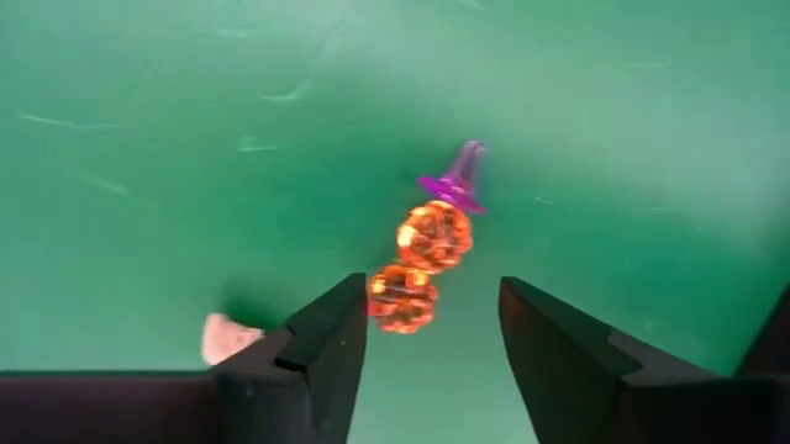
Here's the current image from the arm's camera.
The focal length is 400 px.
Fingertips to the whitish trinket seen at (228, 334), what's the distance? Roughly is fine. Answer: 7 centimeters
